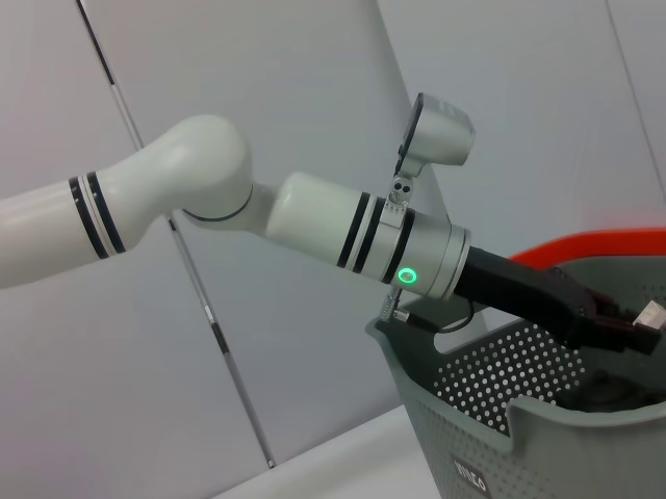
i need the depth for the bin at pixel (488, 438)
The scene depth at the bin at pixel (488, 438) is 38 cm.
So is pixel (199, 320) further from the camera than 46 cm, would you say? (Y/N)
Y.
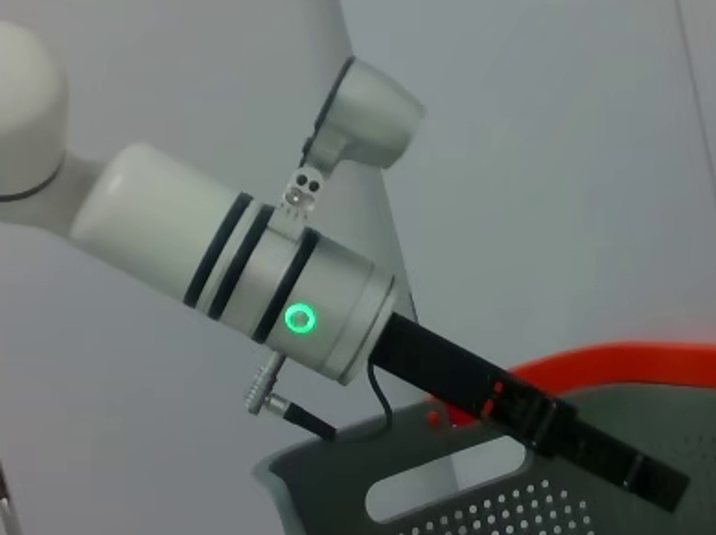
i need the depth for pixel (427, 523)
The scene depth at pixel (427, 523) is 68 cm.
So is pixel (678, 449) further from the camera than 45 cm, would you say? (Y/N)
Y.
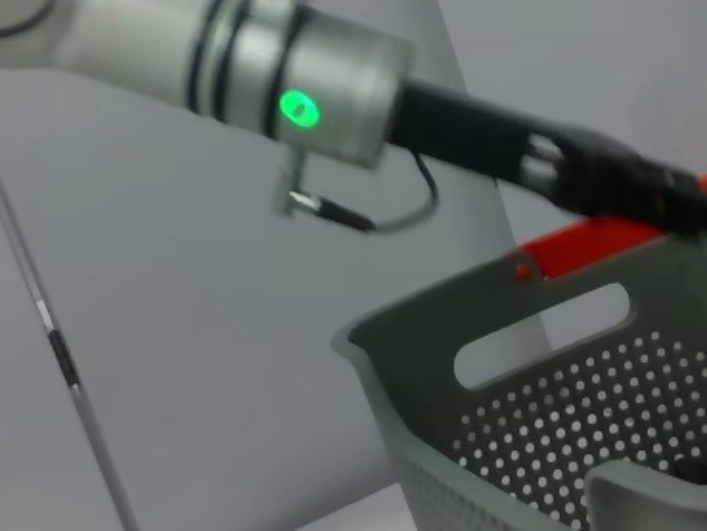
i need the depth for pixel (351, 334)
The scene depth at pixel (351, 334) is 60 cm.
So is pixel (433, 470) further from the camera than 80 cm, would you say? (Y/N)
N.
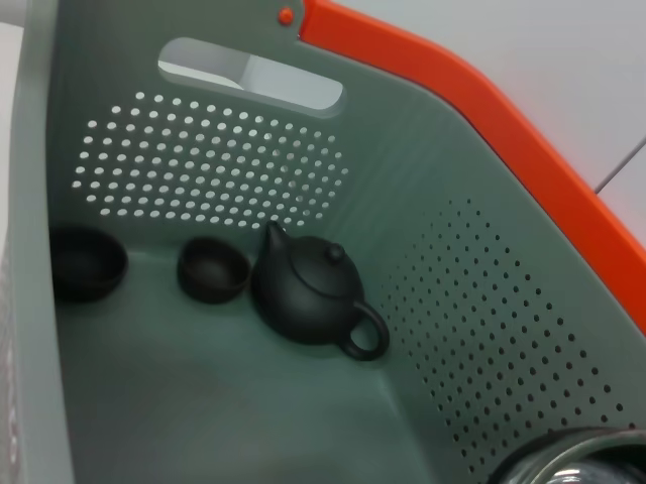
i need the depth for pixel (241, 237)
The scene depth at pixel (241, 237) is 43 cm.
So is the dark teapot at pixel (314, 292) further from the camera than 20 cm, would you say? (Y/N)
Y.
